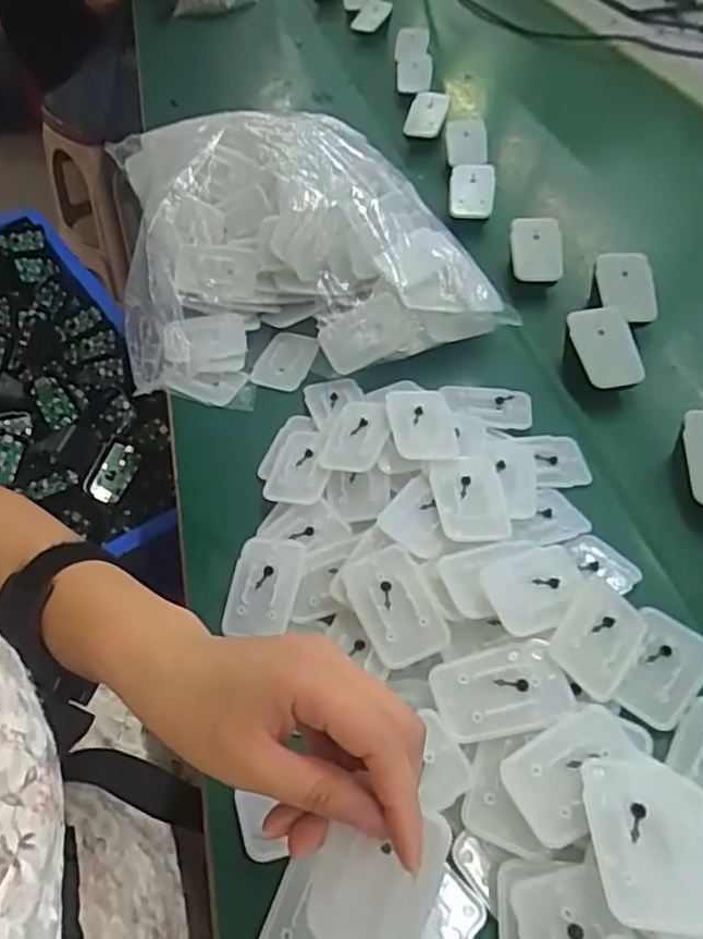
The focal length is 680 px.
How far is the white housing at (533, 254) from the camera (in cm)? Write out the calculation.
Endpoints: (536, 217), (536, 283)
Actual span ≈ 6.0 cm
Span in pixels = 283 - 217 = 66 px
Depth = focal length × actual span / span in pixels = 680 × 6.0 / 66 = 61.8 cm
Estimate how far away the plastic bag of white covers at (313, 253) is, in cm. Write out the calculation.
Endpoints: (124, 310), (513, 310)
Actual span ≈ 35.2 cm
Span in pixels = 513 - 124 = 389 px
Depth = focal length × actual span / span in pixels = 680 × 35.2 / 389 = 61.5 cm
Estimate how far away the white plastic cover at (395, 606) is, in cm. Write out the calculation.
Endpoints: (366, 556), (424, 659)
Actual span ≈ 7.0 cm
Span in pixels = √((424 - 366)² + (659 - 556)²) = 118 px
Depth = focal length × actual span / span in pixels = 680 × 7.0 / 118 = 40.3 cm
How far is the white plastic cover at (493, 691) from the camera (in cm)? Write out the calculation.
Endpoints: (437, 711), (564, 673)
Actual span ≈ 7.1 cm
Span in pixels = √((564 - 437)² + (711 - 673)²) = 133 px
Depth = focal length × actual span / span in pixels = 680 × 7.1 / 133 = 36.3 cm
